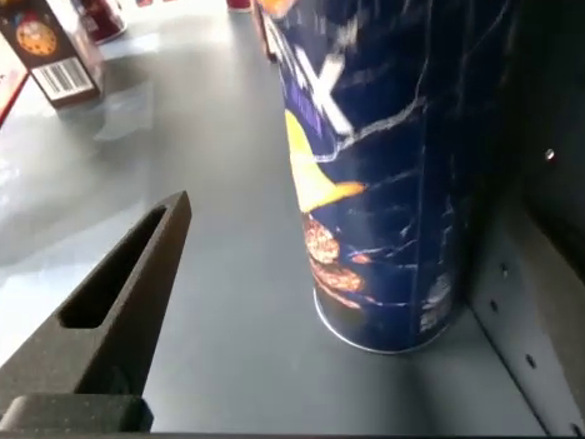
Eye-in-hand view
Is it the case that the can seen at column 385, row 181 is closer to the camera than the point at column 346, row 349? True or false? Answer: True.
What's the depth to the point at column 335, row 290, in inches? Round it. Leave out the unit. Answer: 6
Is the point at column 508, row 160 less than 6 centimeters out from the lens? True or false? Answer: False.
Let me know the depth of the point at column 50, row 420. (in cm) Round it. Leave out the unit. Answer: 6
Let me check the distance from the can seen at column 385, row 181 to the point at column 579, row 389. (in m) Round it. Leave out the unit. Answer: 0.06
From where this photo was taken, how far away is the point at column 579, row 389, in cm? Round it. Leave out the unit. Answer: 8
